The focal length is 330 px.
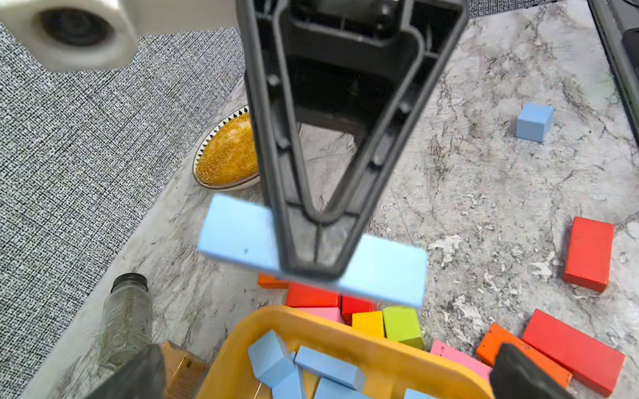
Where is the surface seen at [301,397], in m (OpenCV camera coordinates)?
(-0.016, 0.160, 0.304)

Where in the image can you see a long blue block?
[387,269]

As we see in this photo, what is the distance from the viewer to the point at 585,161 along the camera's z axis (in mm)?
357

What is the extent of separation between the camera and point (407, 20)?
90 mm

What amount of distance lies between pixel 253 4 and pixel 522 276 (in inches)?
12.89

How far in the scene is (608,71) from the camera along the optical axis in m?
0.416

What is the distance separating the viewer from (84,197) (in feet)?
1.826

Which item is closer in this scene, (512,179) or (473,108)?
(512,179)

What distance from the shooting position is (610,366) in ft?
0.811

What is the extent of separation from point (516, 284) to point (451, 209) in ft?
0.317

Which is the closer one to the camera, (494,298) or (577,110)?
(494,298)

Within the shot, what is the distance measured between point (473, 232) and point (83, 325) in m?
0.529

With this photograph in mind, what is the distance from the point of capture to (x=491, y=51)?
0.514 meters

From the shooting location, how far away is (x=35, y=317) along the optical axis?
50.0cm

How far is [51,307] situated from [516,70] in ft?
2.515

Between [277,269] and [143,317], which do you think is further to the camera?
[143,317]

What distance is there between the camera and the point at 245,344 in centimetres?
32.0

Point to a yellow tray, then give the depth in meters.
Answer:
[427,361], 0.245 meters

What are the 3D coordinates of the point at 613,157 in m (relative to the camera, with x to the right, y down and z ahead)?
(0.314, -0.043, 0.349)
